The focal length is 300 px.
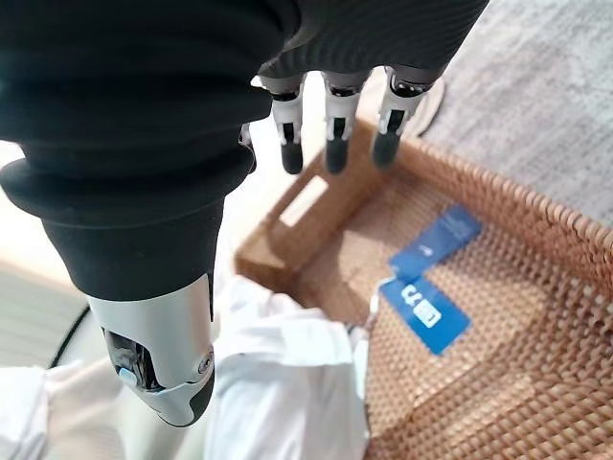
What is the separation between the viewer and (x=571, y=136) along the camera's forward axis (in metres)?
0.430

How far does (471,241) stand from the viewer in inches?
12.36

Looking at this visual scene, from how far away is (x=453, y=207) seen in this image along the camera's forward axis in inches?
13.81

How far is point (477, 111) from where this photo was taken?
0.572 m

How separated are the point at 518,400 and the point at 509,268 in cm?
11.1

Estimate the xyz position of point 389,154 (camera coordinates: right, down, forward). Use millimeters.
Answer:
(52, -49, 165)

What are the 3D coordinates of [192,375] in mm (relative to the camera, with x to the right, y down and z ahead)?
(-25, 32, 73)

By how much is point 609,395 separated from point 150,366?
0.887 feet

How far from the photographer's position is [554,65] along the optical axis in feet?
1.661

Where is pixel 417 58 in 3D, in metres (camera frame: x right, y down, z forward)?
(0.039, -0.059, 0.096)

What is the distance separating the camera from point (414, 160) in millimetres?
356

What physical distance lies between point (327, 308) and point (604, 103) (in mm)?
483

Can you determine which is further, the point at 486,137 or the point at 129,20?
the point at 486,137

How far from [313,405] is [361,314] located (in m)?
0.126

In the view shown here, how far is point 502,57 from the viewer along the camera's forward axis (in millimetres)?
597

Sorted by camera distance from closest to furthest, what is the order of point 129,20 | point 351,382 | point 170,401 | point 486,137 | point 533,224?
point 129,20, point 170,401, point 533,224, point 351,382, point 486,137

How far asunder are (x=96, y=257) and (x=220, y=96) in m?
0.036

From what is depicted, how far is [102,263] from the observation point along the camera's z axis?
0.178 ft

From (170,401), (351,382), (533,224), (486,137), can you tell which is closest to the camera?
(170,401)

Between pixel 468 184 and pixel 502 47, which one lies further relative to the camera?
pixel 502 47

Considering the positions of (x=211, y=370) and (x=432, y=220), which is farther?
(x=432, y=220)

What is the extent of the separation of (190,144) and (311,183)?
0.393 meters

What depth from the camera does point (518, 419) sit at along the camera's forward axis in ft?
0.716
